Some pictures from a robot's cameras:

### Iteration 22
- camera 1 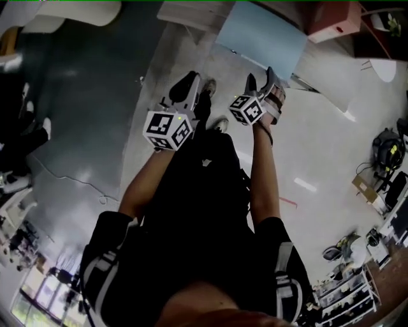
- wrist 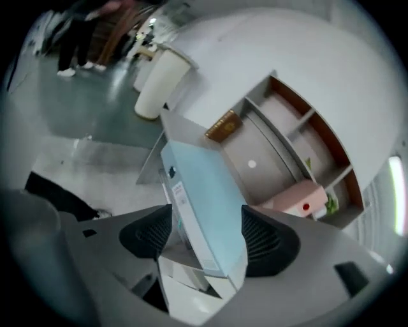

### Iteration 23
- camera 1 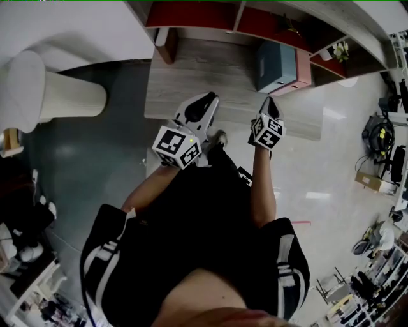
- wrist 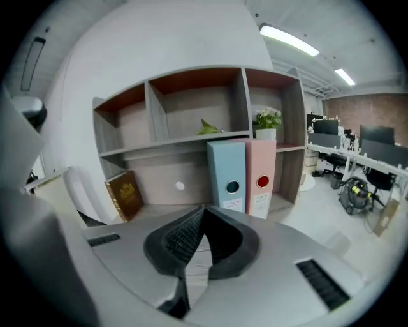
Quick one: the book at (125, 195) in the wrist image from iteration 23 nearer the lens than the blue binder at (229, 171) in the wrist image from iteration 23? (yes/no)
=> no
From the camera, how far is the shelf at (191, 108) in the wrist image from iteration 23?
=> I'd say 37.0 cm.
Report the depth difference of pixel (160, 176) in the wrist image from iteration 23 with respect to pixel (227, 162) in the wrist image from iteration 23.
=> 28.5 cm, approximately.
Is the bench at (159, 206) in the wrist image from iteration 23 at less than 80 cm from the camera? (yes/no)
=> yes
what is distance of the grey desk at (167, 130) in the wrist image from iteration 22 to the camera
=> Depth: 35.5 cm.
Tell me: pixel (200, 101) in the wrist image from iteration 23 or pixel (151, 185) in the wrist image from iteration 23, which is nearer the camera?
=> It looks like pixel (200, 101) in the wrist image from iteration 23 is nearer.
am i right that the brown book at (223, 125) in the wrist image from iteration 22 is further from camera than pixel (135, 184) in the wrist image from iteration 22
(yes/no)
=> no
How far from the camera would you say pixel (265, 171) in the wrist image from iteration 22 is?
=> Roughly 51.5 cm.
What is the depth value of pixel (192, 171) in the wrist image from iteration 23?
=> The depth is 44.0 cm.
